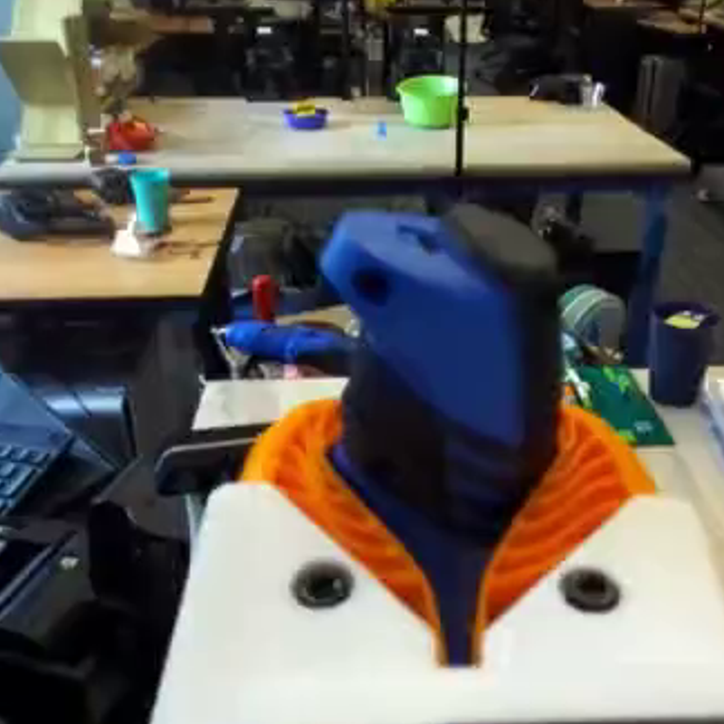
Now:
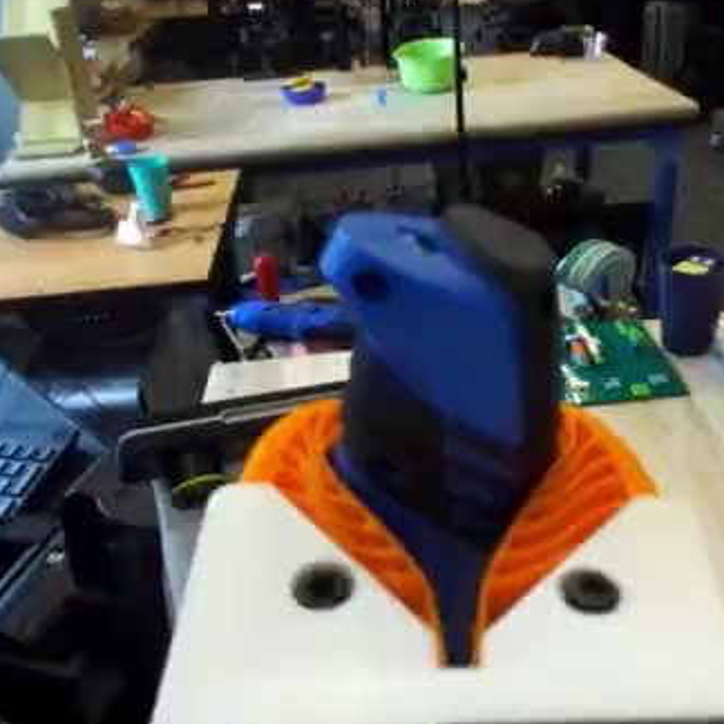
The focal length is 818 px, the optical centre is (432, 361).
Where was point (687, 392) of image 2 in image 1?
[671, 442]
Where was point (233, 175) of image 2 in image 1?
[232, 194]
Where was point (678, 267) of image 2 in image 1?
[668, 319]
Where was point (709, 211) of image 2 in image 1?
[694, 265]
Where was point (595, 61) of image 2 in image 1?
[592, 110]
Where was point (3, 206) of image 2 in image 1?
[1, 207]
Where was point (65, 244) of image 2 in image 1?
[61, 249]
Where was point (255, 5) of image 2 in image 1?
[264, 29]
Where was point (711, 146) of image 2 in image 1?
[699, 201]
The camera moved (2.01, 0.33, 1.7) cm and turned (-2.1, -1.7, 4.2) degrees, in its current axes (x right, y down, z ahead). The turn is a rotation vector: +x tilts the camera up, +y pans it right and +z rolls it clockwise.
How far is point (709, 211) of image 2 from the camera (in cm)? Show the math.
Same point in image 1: (694, 265)
Lens distortion: small
Without the rotation = (694, 265) rotated by (2.1, 1.7, -4.2) degrees = (714, 213)
Shift in x = 714 - 709 = 5 px, too small to triangulate
Estimated depth ≈ 307.2 cm
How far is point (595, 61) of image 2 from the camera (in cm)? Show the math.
Same point in image 1: (592, 110)
Lens distortion: small
Without the rotation = (592, 110) rotated by (2.1, 1.7, -4.2) degrees = (599, 63)
Shift in x = 599 - 595 = 4 px, too small to triangulate
Estimated depth ≈ 243.5 cm
